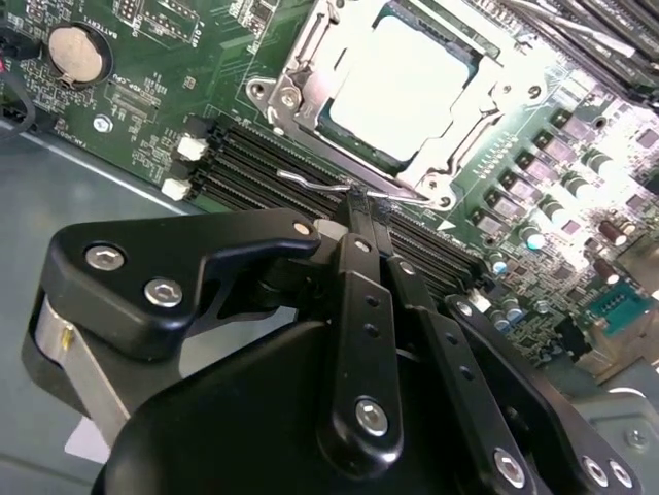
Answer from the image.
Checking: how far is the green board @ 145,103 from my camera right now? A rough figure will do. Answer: 17 centimetres.
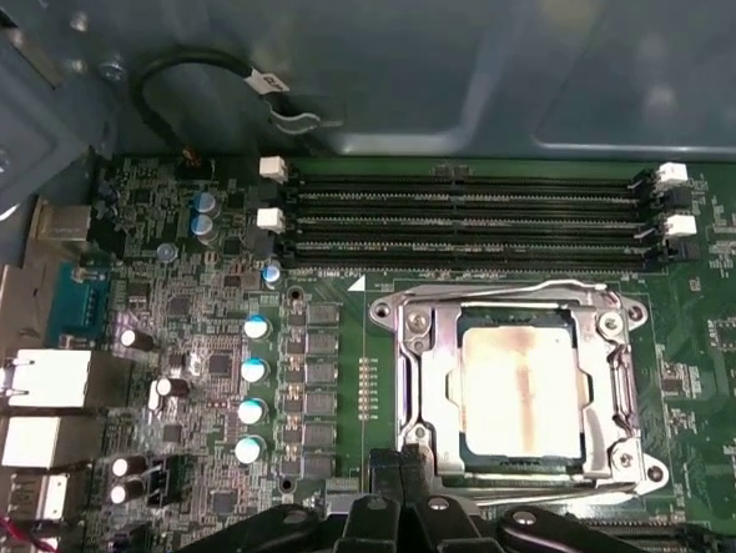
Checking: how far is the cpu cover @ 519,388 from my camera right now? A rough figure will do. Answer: 17 centimetres.
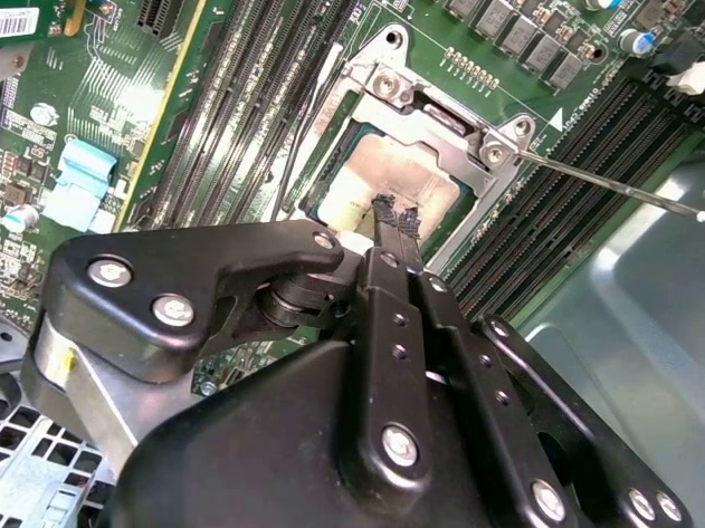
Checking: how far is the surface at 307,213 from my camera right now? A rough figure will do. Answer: 17 centimetres.
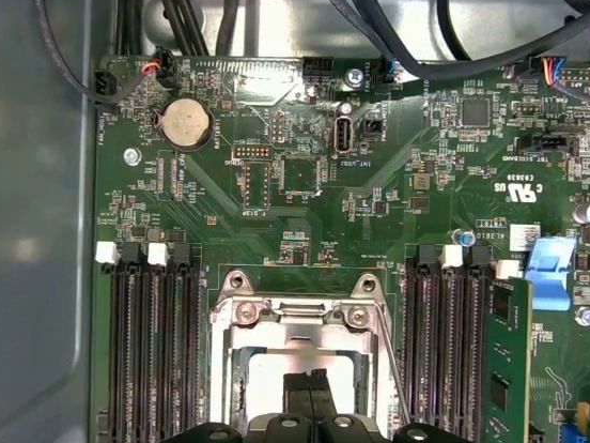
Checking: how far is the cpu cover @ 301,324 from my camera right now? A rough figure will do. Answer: 17 centimetres.
